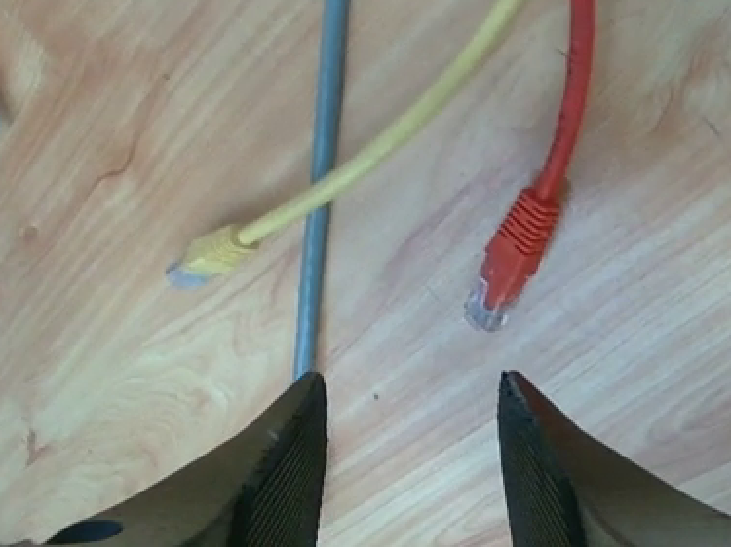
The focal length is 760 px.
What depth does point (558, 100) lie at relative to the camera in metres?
0.191

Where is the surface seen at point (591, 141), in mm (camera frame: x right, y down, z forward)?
(58, -34, 192)

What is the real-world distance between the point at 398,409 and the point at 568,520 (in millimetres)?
177

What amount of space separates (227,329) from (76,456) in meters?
0.121

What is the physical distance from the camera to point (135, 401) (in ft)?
1.013

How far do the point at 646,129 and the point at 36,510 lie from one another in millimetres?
332

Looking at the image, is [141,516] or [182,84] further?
[182,84]

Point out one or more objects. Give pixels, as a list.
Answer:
- grey cable [326, 111]

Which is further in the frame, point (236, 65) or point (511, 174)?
point (236, 65)

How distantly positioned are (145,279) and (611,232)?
166mm

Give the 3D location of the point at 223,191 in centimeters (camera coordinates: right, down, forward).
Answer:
(-4.6, -2.6, 24.8)

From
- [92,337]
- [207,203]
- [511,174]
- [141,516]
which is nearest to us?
[141,516]

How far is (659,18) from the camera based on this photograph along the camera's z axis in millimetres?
173

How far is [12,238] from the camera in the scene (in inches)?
11.82

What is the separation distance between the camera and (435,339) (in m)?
0.236

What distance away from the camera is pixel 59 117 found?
0.265m

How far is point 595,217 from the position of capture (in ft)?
0.652

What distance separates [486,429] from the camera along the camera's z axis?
0.241m
